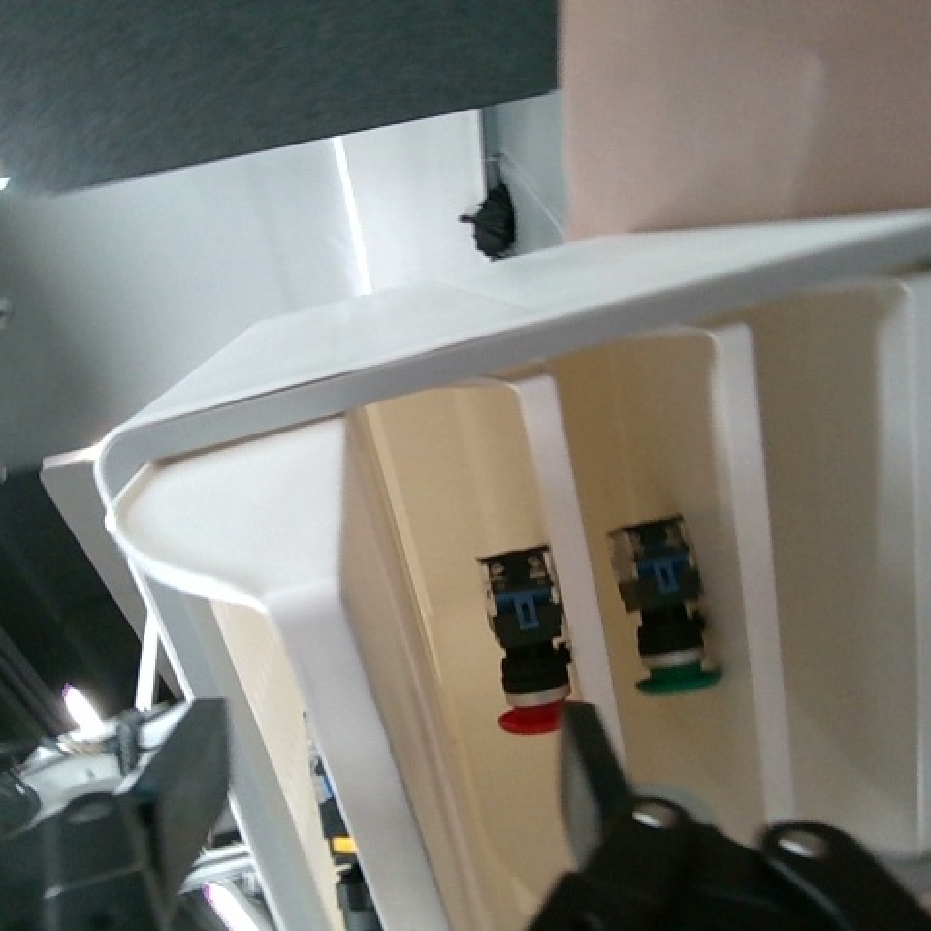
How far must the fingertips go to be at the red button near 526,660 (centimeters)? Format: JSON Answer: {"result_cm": 17}
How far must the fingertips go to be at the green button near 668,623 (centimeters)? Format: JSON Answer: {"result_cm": 21}
